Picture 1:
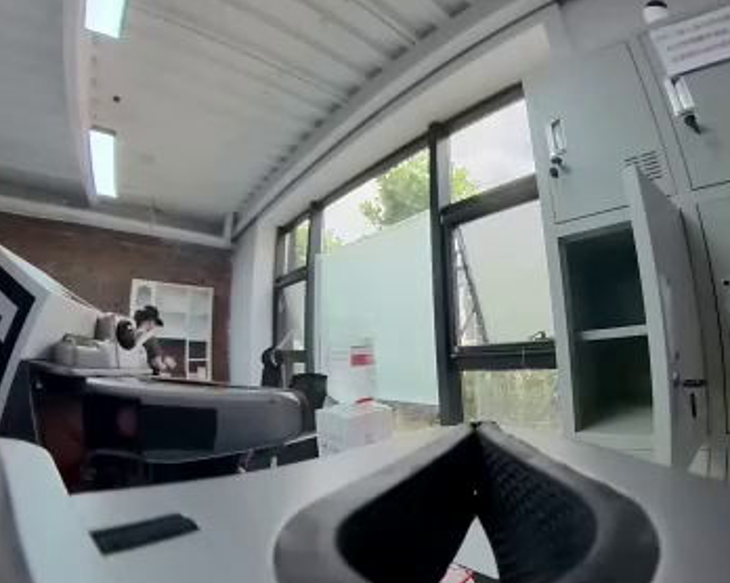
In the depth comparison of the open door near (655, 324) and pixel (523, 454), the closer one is pixel (523, 454).
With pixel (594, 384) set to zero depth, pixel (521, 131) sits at 0.897 m.
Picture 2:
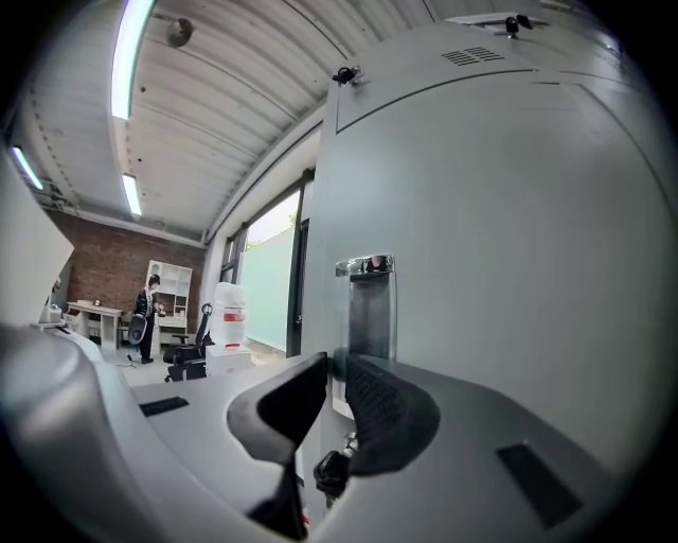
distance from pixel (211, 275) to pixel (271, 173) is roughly 2.522 m
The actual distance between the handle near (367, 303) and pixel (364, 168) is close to 0.112 m.
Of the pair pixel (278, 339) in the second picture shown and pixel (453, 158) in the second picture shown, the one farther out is pixel (278, 339) in the second picture shown.
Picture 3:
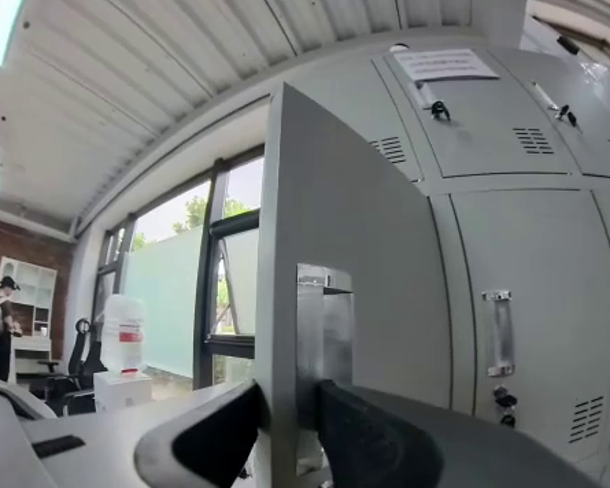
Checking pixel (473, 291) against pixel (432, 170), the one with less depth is pixel (473, 291).
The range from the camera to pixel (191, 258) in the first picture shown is 4.362 m.
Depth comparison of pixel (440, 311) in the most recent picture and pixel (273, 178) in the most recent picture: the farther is pixel (440, 311) in the most recent picture.
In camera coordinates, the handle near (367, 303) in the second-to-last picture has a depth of 0.110 m.
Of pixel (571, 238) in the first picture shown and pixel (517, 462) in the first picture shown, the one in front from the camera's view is pixel (517, 462) in the first picture shown.
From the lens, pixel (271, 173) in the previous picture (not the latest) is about 1.551 m away.
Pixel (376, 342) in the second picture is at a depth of 0.103 m.
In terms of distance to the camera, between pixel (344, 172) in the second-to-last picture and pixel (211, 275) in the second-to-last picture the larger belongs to pixel (211, 275) in the second-to-last picture.
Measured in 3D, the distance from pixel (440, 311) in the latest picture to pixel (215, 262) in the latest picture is 1.464 m.
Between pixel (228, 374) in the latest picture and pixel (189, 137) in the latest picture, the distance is 1.952 m.
